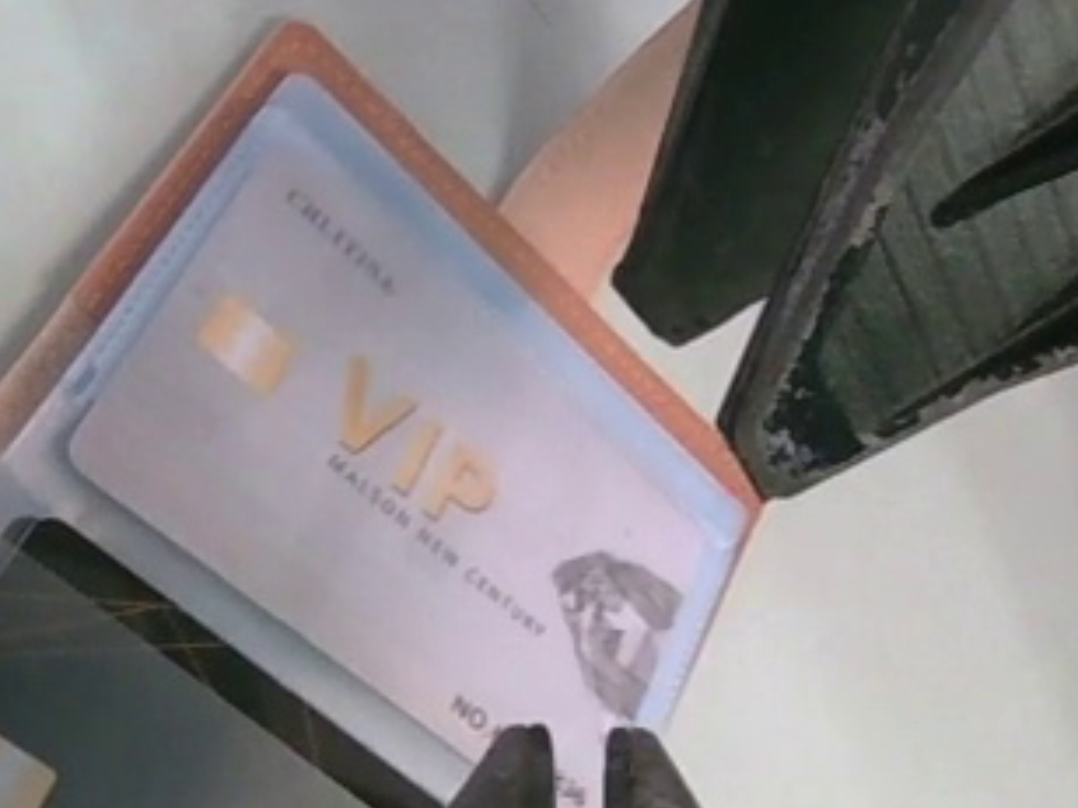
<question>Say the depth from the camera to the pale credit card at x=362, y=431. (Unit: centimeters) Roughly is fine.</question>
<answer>19 centimeters or so.</answer>
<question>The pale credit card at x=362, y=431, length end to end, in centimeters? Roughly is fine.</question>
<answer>close to 9 centimeters</answer>
